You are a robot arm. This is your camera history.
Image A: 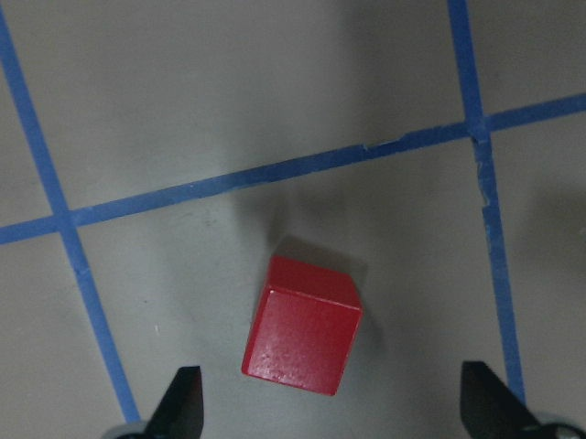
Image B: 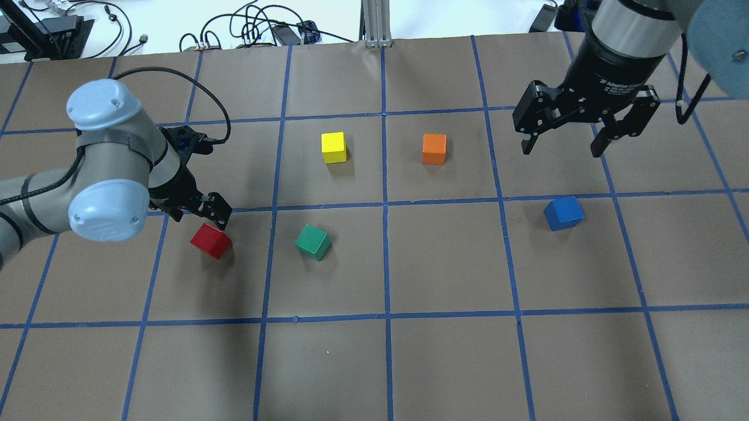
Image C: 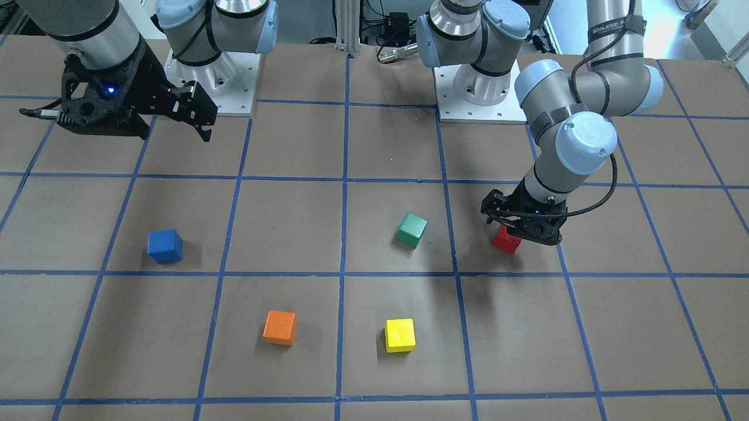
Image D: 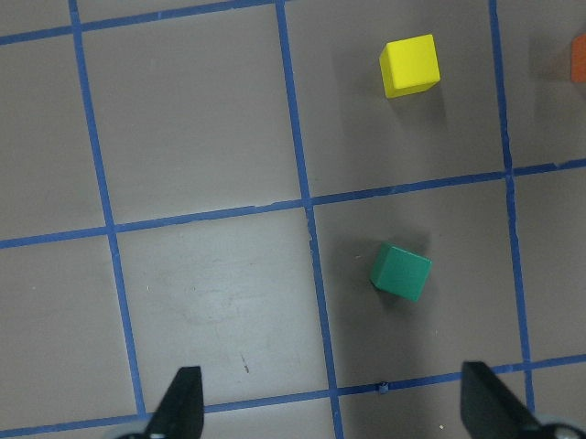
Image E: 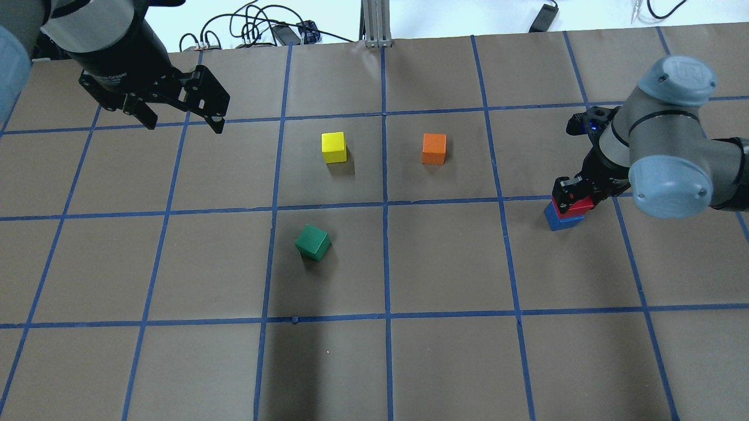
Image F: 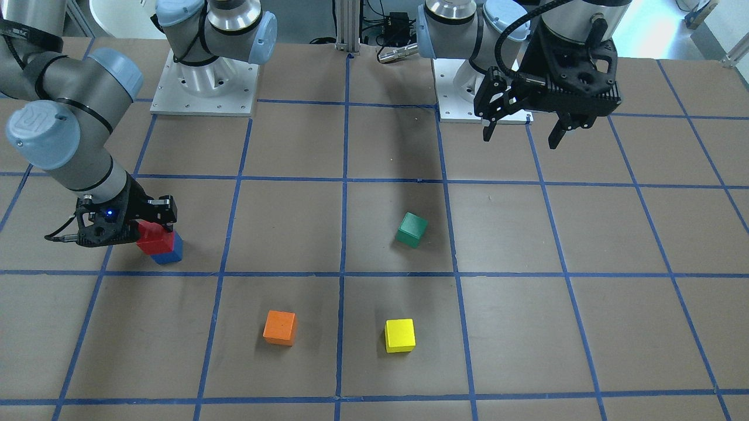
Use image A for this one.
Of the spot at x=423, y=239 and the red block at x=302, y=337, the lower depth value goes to the red block at x=302, y=337.
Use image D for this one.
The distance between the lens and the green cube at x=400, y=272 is 464 millimeters.
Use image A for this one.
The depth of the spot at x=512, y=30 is 225 millimeters.
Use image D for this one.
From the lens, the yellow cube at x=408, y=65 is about 446 millimeters away.
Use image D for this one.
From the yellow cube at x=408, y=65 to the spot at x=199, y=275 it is 337 millimeters.
